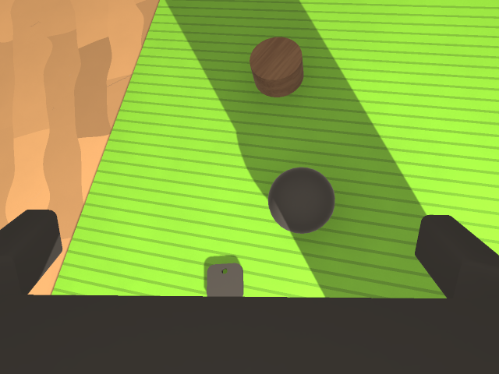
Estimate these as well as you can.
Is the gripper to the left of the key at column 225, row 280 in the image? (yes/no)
No.
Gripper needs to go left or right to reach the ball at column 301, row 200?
Right.
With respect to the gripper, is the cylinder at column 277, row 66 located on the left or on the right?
Right.
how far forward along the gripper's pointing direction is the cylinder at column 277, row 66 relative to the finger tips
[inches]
8.1 in.
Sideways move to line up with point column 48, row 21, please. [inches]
7.5 in to the left.
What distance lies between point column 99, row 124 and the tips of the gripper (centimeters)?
26.1 cm.
